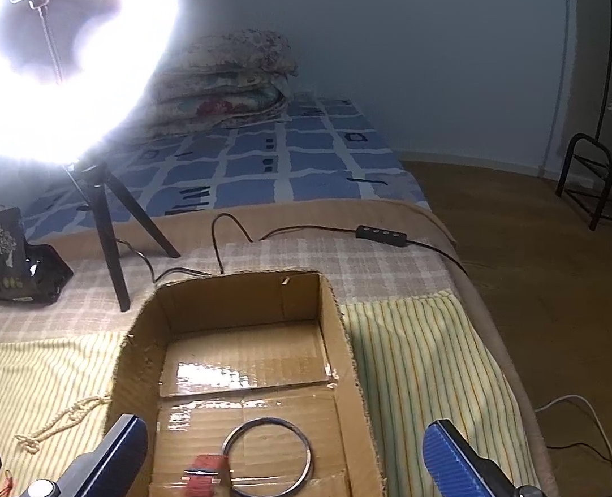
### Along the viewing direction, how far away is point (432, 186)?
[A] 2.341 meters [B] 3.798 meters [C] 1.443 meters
C

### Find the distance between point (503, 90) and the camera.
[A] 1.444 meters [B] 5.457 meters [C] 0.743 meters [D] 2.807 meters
A

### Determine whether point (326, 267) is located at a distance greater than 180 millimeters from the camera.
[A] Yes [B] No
A

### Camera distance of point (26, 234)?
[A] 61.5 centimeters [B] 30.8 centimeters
A

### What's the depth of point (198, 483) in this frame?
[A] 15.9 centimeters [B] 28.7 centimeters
A

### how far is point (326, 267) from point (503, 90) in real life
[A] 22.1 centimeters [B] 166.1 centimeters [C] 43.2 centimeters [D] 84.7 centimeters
B

